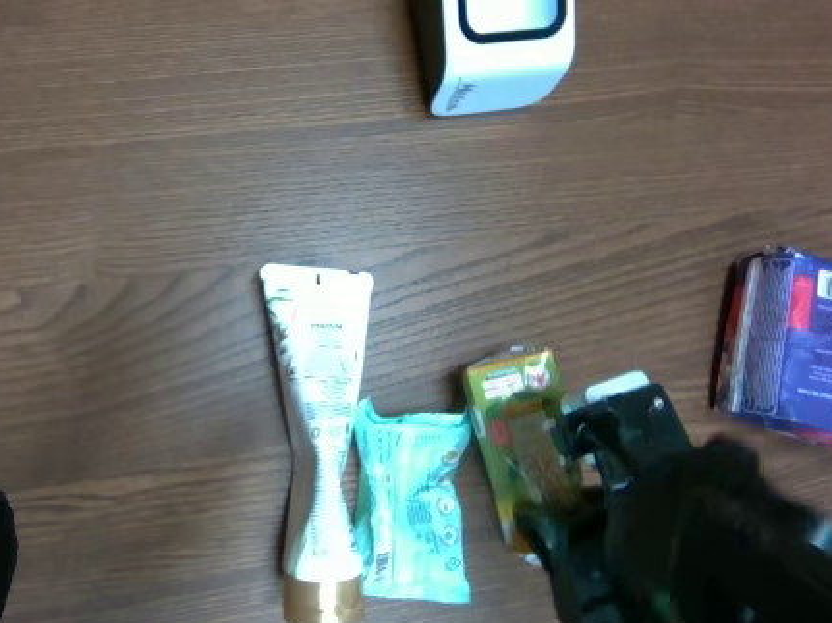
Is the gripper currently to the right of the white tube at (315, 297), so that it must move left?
yes
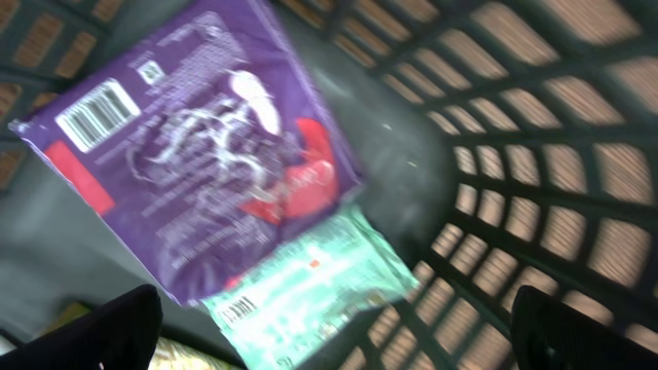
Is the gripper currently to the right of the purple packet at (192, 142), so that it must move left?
yes
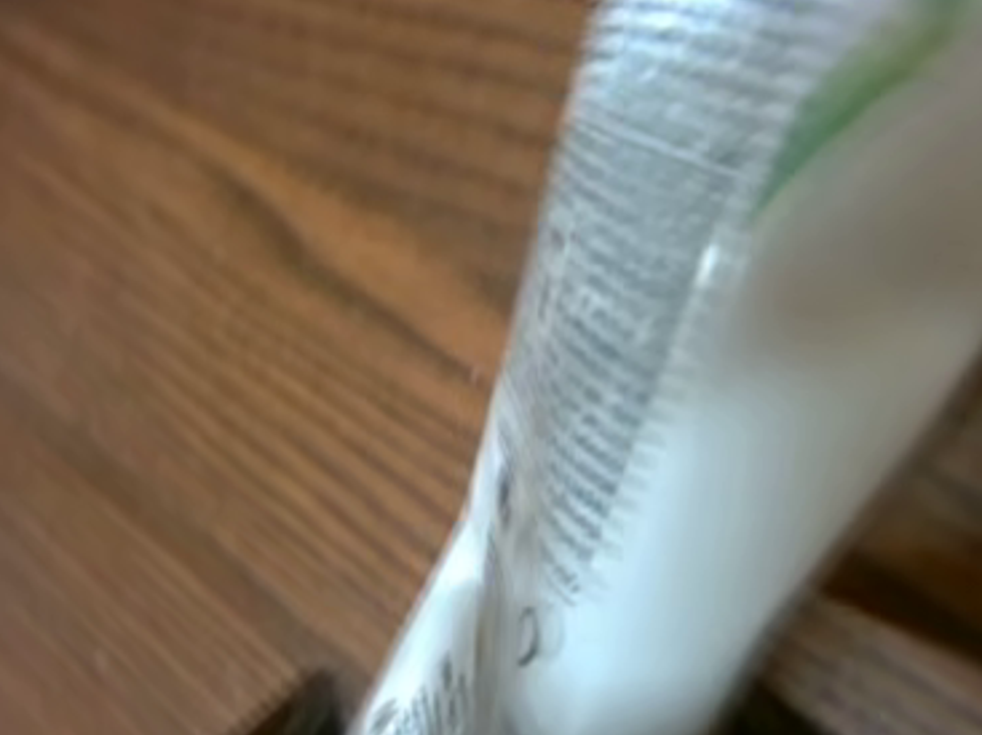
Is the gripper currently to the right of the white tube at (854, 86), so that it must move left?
no
